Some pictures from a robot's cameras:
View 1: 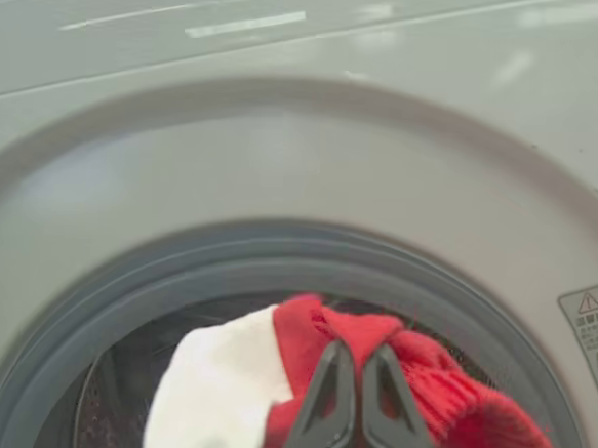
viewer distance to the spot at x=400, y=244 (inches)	10
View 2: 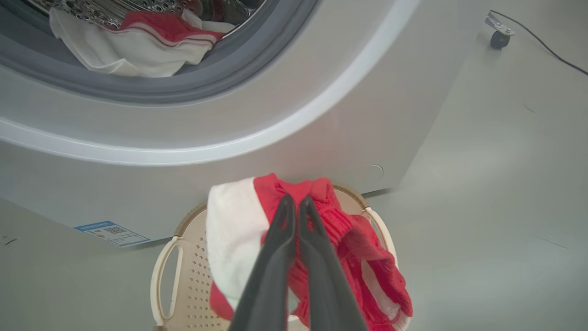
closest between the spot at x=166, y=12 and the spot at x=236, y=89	spot at x=166, y=12
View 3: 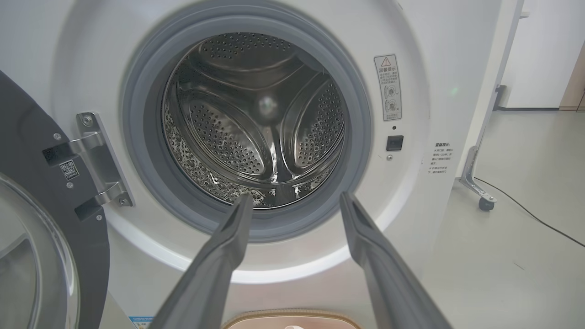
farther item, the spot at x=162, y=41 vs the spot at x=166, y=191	spot at x=166, y=191
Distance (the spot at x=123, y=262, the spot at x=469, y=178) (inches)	54
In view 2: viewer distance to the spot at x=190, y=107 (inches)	10
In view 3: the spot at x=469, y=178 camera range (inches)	42
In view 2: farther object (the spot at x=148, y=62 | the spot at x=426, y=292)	spot at x=426, y=292
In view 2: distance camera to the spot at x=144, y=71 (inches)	9
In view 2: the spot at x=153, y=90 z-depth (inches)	10
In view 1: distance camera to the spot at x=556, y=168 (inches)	9
